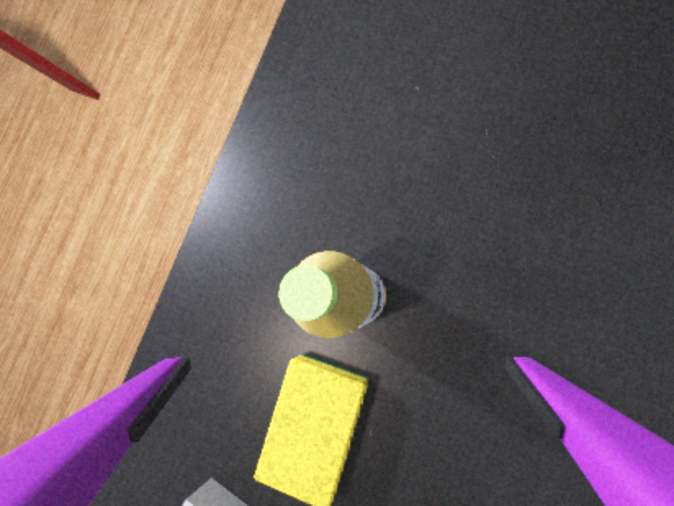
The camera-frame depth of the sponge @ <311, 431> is 31.5 cm.
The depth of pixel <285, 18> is 41.2 cm.
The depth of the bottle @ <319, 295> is 19.1 cm.
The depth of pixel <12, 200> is 168.9 cm.
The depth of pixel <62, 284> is 156.7 cm.
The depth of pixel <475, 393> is 31.5 cm.
